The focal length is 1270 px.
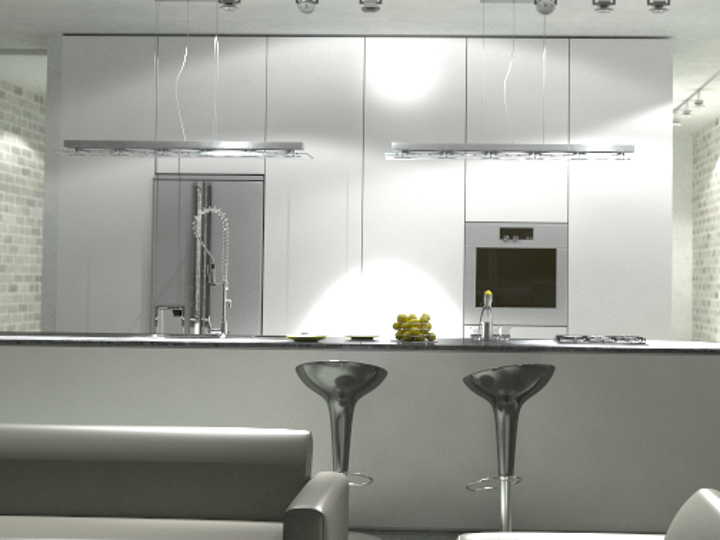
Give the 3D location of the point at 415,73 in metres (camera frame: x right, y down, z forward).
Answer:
(0.38, -1.34, 8.62)

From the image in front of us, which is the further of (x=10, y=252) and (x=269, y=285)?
(x=10, y=252)

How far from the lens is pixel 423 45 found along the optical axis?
28.3 ft

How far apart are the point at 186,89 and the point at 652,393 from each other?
3.97 m

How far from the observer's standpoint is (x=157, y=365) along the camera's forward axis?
6828 mm

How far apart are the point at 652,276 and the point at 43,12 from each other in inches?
171

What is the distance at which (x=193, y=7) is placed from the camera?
7923 millimetres

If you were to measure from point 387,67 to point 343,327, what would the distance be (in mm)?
1801

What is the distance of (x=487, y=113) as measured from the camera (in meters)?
8.57

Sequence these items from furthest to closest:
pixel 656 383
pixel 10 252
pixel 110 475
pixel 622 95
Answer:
pixel 10 252
pixel 622 95
pixel 656 383
pixel 110 475

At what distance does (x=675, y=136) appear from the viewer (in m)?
14.1

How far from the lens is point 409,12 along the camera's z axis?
7.89 metres

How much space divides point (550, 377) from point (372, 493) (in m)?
1.22

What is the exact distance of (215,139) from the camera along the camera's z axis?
8.74 m

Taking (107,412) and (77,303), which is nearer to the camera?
(107,412)

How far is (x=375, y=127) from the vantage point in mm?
8640

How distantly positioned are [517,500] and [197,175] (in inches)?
138

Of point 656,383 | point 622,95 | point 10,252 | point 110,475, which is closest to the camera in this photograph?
point 110,475

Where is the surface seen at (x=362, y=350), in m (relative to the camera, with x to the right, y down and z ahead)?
(0.01, 0.43, 6.73)

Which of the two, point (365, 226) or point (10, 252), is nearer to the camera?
point (365, 226)

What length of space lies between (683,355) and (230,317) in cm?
332

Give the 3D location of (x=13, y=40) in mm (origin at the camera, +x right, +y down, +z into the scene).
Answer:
(-2477, -1646, 9187)

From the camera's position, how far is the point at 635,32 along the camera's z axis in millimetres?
8355
